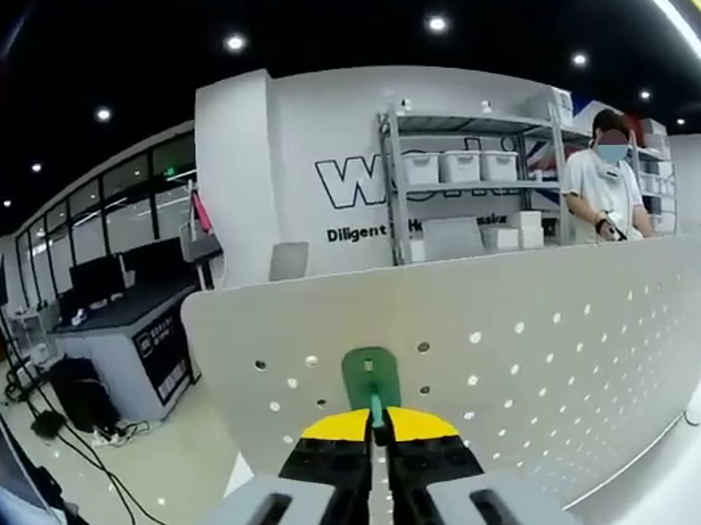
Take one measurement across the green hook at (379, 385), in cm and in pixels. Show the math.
True size ≈ 2.4 cm
Edge pixels: (346, 391), (398, 383)
Size in the image = √((398 - 346)² + (391 - 383)²) = 53 px
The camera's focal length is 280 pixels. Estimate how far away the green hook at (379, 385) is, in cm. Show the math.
Distance from the camera = focal length · true size / size in the image = 280 · 2.4 / 53 = 12.7 cm
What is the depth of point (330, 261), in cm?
254.2
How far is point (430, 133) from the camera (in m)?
2.303
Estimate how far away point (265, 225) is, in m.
2.146
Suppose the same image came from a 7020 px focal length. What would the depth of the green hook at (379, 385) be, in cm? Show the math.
Distance from the camera = focal length · true size / size in the image = 7020 · 2.4 / 53 = 317.9 cm
